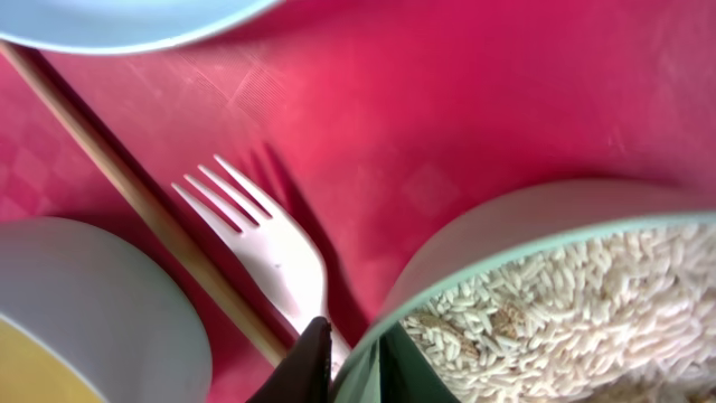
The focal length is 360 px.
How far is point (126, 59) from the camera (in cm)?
10.2
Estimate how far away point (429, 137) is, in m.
0.094
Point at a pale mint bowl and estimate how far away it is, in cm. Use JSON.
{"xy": [91, 27], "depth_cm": 8.8}
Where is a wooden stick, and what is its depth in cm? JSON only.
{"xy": [165, 227], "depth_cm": 11.6}
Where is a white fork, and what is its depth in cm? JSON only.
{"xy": [272, 245], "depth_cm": 11.0}
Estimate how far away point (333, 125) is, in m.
0.098
